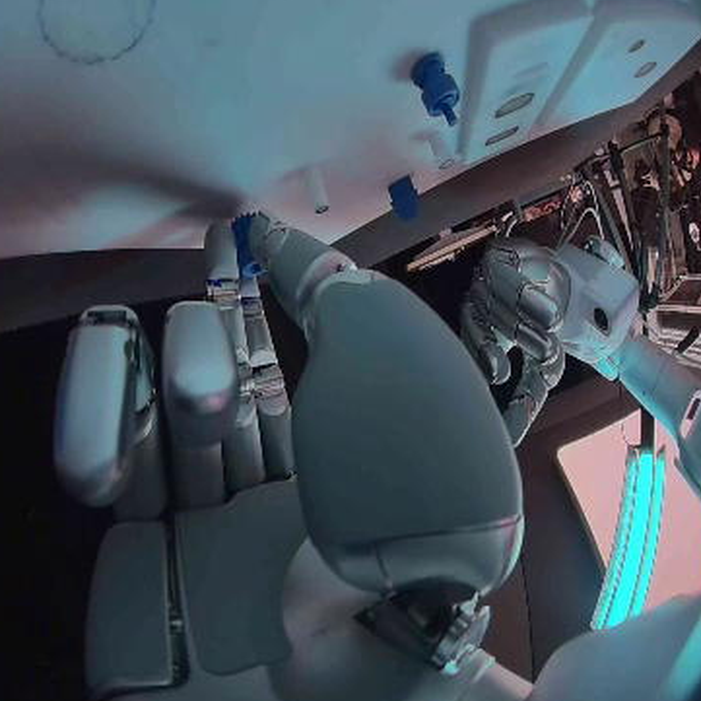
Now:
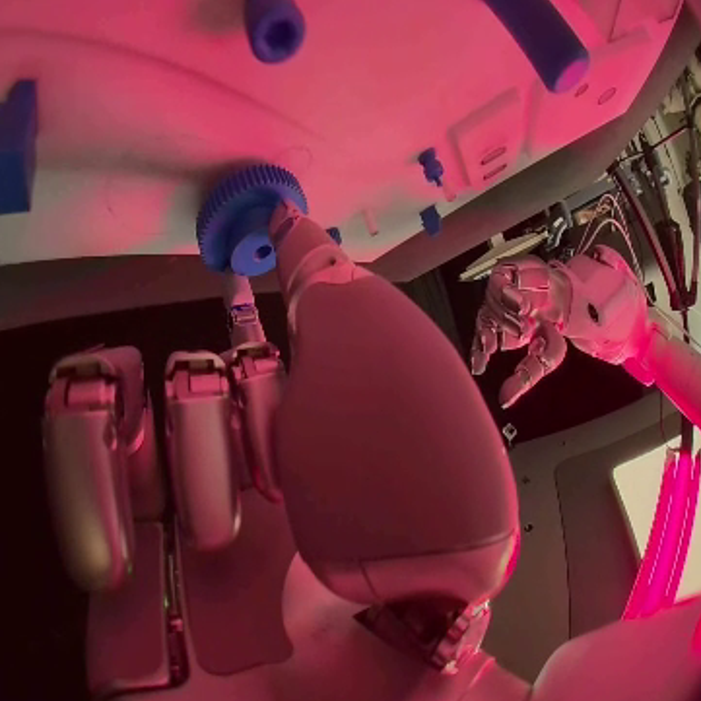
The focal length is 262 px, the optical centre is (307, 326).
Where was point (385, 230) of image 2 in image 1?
[337, 205]
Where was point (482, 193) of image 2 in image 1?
[466, 169]
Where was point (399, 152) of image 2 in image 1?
[386, 40]
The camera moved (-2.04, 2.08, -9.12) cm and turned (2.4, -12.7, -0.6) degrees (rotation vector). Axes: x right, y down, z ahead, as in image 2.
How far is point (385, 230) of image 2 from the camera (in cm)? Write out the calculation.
In image 1: (337, 205)
Lens distortion: too large to triangulate
Depth ≈ 27.1 cm
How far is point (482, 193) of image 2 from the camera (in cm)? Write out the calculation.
In image 1: (466, 169)
Lens distortion: too large to triangulate
Depth ≈ 26.1 cm
